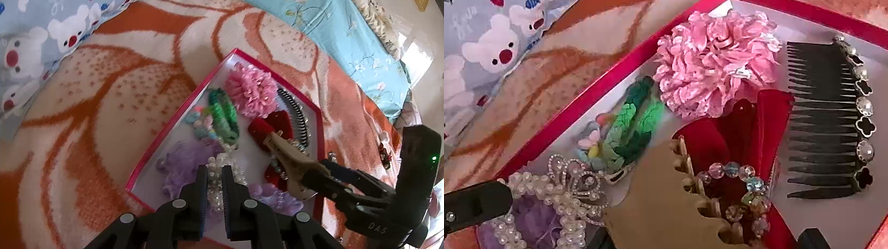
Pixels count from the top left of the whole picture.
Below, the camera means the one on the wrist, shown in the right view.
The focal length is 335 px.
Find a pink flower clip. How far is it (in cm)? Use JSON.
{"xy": [718, 68], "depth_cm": 20.1}
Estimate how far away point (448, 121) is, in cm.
31.3
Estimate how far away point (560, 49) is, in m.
0.347
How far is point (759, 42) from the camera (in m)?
0.201
